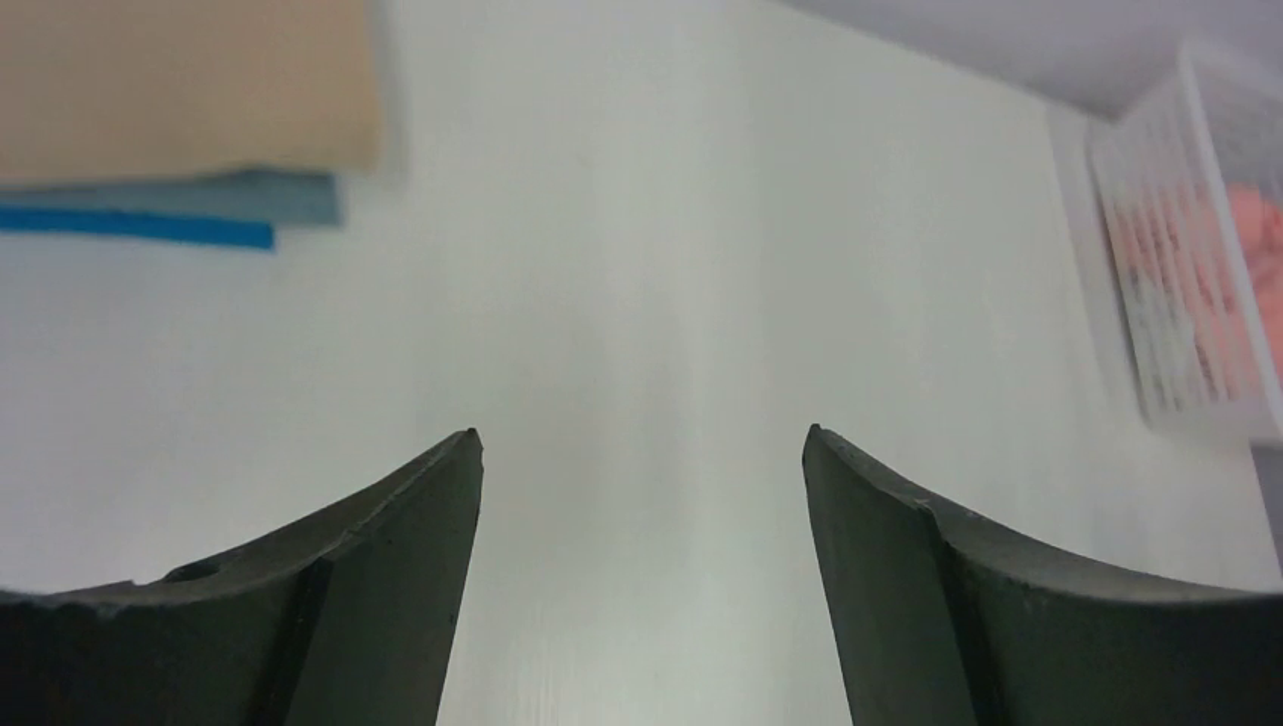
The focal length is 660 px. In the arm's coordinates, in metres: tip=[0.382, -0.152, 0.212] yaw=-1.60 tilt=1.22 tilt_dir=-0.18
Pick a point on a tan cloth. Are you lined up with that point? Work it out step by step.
Tan cloth: at (158, 86)
Spot straight below the gripper: (489, 516)
Gap right in the image: about -0.160 m
Gap up in the image: about 0.170 m
Image right, in the arm's axes = (cos(yaw), sin(yaw)) = (cos(-1.60), sin(-1.60)) = (-0.029, -1.000)
Image up, in the arm's axes = (-sin(yaw), cos(yaw)) = (1.000, -0.029)
Move = gap right * image right + gap up * image up = -0.160 * (-0.029, -1.000) + 0.170 * (1.000, -0.029) = (0.175, 0.155) m
Target = tip + move = (0.382, -0.152) + (0.175, 0.155) = (0.557, 0.003) m
Length of the move = sqrt(0.175^2 + 0.155^2) = 0.234 m
Lined up (within 0.02 m)? 0.234 >= 0.02, so no
